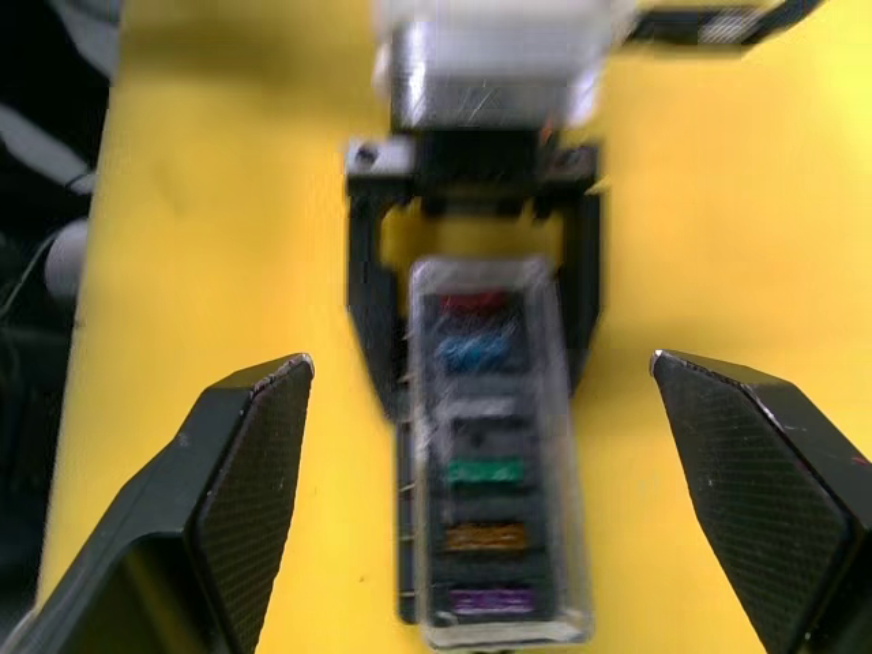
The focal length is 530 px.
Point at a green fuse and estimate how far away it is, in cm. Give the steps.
Position in the image: (497, 470)
Edges: (447, 472), (522, 470)
Apparent size = √((522 - 447)² + (472 - 470)²) = 75 px
Real size ≈ 2.0 cm
Distance = focal length · real size / apparent size = 530 · 2.0 / 75 = 14.1 cm
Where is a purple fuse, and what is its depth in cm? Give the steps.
Position in the image: (500, 600)
Edges: (451, 603), (532, 600)
Apparent size = √((532 - 451)² + (603 - 600)²) = 81 px
Real size ≈ 2.0 cm
Distance = focal length · real size / apparent size = 530 · 2.0 / 81 = 13.1 cm
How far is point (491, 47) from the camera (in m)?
0.099
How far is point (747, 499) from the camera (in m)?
0.074
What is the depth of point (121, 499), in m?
0.060
